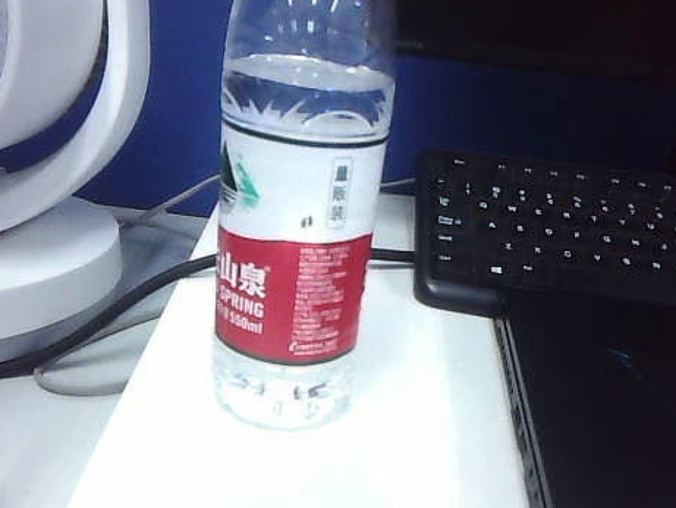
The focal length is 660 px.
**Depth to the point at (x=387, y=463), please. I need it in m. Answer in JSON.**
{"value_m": 0.271}

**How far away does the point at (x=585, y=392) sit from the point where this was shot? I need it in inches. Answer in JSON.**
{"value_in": 12.1}

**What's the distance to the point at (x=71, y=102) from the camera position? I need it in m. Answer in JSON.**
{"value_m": 0.385}

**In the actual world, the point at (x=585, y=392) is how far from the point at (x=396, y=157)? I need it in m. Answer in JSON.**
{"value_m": 0.339}

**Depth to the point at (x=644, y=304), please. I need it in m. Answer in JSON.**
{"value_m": 0.392}

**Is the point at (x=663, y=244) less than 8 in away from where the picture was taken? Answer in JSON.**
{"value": false}

